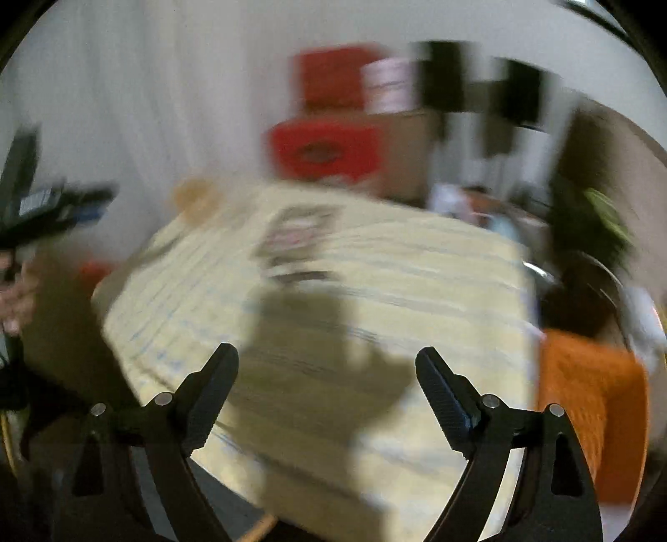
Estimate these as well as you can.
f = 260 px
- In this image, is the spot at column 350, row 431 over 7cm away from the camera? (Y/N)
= Y.
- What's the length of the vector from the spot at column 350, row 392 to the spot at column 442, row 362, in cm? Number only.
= 11.0
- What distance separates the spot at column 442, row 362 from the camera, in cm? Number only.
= 9.2
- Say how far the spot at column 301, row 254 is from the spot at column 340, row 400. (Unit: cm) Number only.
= 18.1
